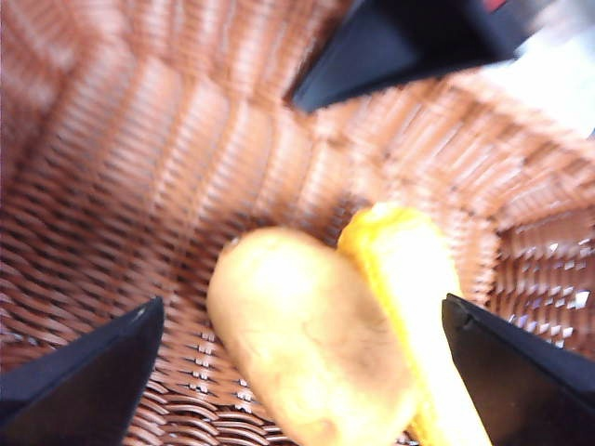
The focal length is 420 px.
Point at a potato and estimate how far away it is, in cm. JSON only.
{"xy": [302, 327], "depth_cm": 15.4}
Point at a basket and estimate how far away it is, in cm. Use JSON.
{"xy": [155, 143], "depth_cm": 18.7}
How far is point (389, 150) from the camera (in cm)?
21.9
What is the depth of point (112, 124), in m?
0.183
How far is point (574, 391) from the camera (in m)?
0.064
